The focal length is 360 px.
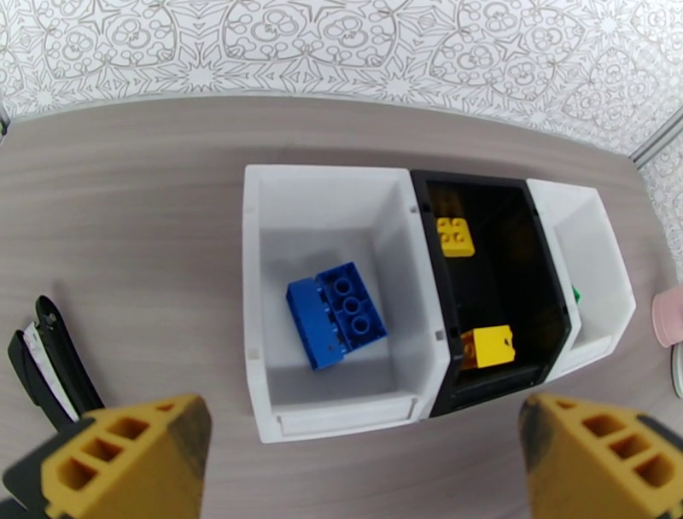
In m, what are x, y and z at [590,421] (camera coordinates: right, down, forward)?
(0.059, 0.044, 0.066)

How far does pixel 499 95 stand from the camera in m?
0.440

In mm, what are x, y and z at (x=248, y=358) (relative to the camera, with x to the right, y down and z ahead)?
(-59, 60, 182)

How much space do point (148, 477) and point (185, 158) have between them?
1.027ft

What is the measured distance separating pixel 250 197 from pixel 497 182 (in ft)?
0.652

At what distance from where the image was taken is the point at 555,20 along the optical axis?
31.0cm

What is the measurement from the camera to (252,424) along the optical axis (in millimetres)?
233

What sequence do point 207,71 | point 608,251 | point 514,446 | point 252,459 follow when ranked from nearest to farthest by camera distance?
point 252,459
point 514,446
point 608,251
point 207,71

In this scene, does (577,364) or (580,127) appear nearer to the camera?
(577,364)

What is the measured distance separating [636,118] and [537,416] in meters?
0.692

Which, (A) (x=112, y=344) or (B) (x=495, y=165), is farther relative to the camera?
(B) (x=495, y=165)

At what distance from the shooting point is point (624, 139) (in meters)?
0.538

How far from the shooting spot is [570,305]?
253 millimetres

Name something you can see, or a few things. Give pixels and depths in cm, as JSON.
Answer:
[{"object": "black bin", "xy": [545, 281], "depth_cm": 26.7}]

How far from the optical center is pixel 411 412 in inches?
8.98

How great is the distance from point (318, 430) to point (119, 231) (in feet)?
0.772

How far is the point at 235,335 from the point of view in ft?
0.846

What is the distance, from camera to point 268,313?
27.0 cm
